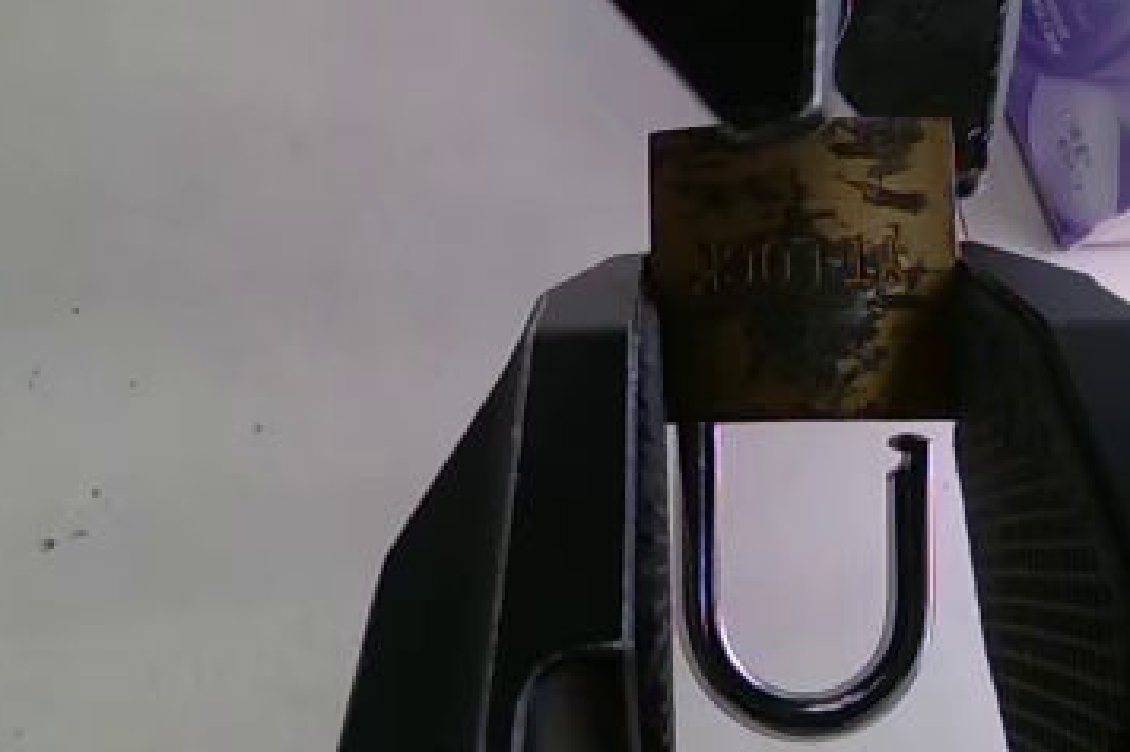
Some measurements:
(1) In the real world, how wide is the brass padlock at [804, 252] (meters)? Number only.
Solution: 0.023
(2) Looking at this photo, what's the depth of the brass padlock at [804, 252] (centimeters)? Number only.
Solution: 9.3
